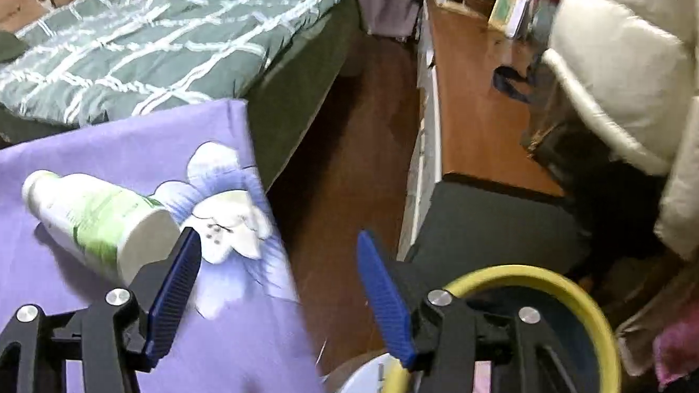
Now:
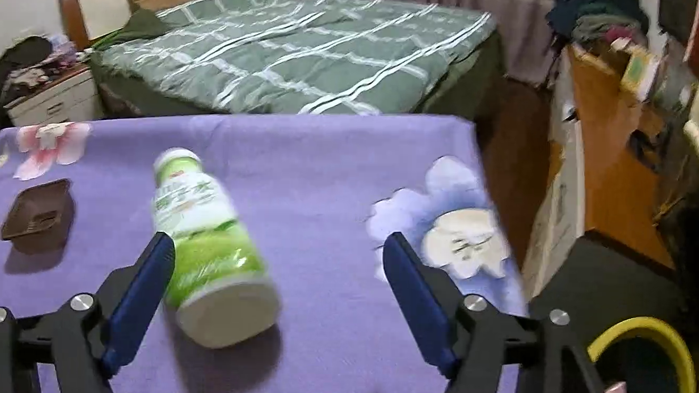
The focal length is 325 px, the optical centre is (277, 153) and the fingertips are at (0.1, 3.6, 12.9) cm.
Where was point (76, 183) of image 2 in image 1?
out of view
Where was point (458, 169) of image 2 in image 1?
[219, 152]
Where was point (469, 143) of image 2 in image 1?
[232, 123]
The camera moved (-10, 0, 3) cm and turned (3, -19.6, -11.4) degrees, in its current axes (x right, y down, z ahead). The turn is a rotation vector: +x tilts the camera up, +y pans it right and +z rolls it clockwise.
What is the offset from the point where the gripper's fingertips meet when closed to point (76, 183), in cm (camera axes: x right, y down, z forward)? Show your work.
Same point in image 1: out of view, so can't triangulate
Depth ≈ 28.8 cm
Right of the camera ≈ -20.7 cm
Down from the camera ≈ 3.0 cm
Offset = (right, down, depth) - fingertips = (-20.7, 3.0, 28.8) - (0.1, 3.6, 12.9) = (-20.8, -0.6, 15.9) cm
Between the fingers? no
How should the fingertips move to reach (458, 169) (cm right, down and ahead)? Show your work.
Same point in image 1: (219, 152)
Lens distortion: too large to triangulate
Depth ≈ 23.0 cm
Right of the camera ≈ 14.4 cm
Down from the camera ≈ 1.3 cm
Offset = (right, down, depth) - fingertips = (14.4, 1.3, 23.0) - (0.1, 3.6, 12.9) = (14.3, -2.3, 10.1) cm
Between the fingers? no
